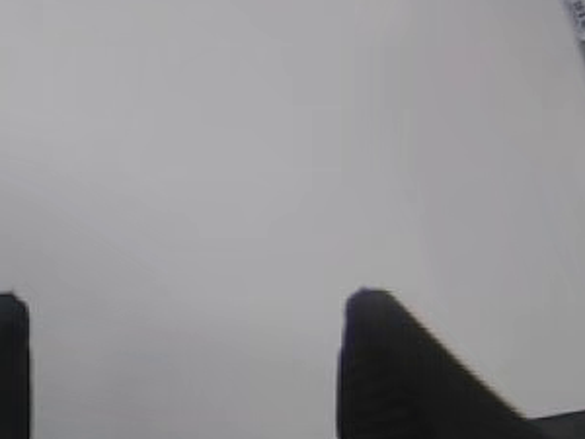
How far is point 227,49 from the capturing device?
405mm

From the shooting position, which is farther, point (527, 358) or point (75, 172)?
point (527, 358)

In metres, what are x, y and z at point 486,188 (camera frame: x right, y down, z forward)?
(0.086, -0.015, 0.446)

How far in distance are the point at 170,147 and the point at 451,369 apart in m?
0.310

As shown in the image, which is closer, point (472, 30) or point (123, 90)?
point (123, 90)

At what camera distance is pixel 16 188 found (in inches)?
15.12

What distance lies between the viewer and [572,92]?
454mm

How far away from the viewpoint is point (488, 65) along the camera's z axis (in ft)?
1.448

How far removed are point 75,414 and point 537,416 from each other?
207 mm

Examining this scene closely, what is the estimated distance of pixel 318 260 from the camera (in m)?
0.426

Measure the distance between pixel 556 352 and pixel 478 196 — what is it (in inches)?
3.12

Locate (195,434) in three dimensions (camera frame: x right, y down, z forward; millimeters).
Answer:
(-41, 90, 416)

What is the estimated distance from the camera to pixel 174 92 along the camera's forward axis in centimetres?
40.0

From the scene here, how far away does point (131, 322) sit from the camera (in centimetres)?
40.4

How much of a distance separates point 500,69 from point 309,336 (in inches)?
5.78

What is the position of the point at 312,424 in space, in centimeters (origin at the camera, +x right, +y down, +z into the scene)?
(0.8, 8.7, 43.2)

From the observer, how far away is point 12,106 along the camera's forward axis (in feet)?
1.248

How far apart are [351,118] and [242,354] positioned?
0.112 meters

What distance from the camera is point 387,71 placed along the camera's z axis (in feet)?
1.403

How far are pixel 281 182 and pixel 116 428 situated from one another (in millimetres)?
124
